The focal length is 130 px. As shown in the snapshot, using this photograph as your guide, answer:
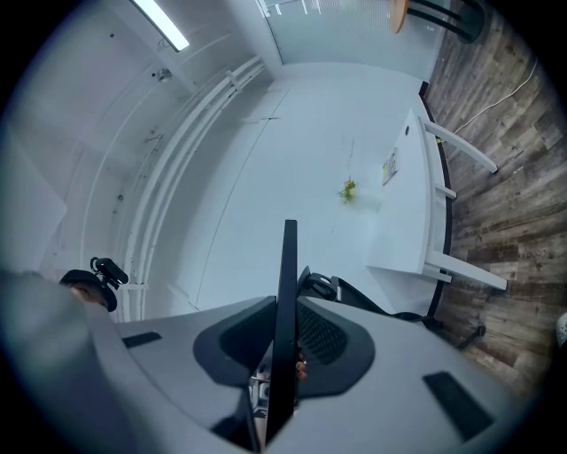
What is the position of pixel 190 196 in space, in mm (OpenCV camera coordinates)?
(-1314, -461, 1624)

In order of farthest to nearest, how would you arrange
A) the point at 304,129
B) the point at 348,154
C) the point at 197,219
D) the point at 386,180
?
the point at 197,219, the point at 304,129, the point at 348,154, the point at 386,180

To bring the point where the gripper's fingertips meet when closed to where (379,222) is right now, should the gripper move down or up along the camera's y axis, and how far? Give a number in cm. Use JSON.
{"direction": "up", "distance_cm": 10.5}

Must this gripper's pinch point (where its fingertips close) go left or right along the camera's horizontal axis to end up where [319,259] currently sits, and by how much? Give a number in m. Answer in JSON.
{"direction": "right", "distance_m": 0.274}

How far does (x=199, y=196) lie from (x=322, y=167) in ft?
5.042

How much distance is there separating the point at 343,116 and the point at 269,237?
159.5 cm

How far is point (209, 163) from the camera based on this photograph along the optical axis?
1664 millimetres

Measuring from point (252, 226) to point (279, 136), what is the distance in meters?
1.107

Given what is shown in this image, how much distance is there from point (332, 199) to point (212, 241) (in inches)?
50.21

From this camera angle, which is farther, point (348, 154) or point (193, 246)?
point (193, 246)

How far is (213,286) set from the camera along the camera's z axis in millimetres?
1234

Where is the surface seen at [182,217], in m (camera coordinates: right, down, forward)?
(-1.421, -0.161, 1.585)

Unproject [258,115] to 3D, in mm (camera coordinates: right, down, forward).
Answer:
(-394, -1681, 1615)

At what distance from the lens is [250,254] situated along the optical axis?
1185 mm

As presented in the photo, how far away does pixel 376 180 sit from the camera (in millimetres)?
985

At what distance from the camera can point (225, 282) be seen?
1.203 metres

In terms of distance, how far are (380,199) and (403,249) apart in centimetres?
54.3

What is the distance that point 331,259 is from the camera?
98.1cm

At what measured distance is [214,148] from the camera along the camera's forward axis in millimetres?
1719

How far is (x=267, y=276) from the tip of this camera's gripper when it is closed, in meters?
1.063

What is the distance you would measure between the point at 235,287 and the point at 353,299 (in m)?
1.007

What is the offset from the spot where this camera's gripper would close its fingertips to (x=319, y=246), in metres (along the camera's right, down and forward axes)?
(0.278, 0.079, 0.922)

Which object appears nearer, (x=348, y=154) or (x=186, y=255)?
(x=348, y=154)

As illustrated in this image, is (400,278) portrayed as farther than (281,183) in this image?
No

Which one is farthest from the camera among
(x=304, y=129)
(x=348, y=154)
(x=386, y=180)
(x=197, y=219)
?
(x=197, y=219)

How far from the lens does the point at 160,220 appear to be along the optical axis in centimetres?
121.3

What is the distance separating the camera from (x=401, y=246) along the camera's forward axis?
0.484 m
